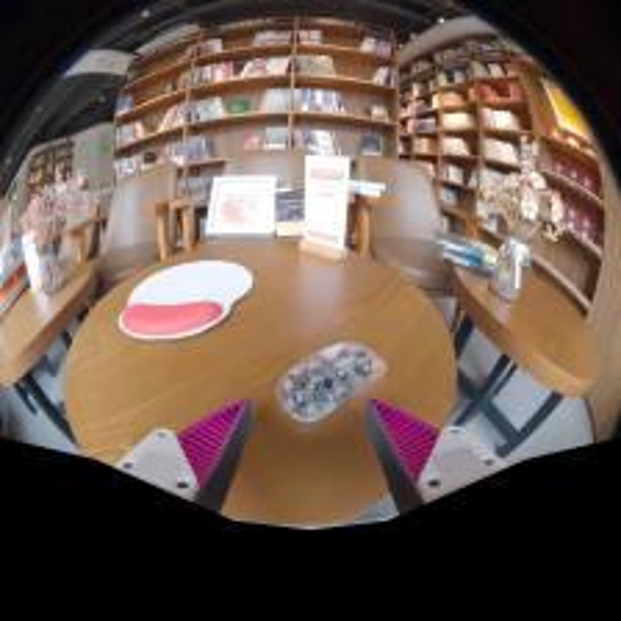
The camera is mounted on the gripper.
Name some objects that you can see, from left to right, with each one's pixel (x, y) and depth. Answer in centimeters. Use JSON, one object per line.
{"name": "brown leather chair", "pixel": [128, 242], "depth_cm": 96.7}
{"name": "white red mouse pad", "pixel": [192, 298], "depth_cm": 35.6}
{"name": "white framed picture", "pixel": [239, 206], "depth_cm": 96.3}
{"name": "book", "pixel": [250, 142], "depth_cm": 176.2}
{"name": "book", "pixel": [275, 137], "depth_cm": 157.6}
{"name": "brown leather chair", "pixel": [286, 167], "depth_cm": 101.4}
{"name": "book", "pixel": [289, 212], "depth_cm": 97.8}
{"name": "white sign with wooden base", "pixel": [325, 178], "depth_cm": 45.1}
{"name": "book", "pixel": [370, 145], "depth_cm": 172.4}
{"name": "book", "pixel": [378, 112], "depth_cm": 149.5}
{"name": "brown leather chair", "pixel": [406, 231], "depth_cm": 110.2}
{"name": "book", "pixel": [456, 259], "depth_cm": 55.0}

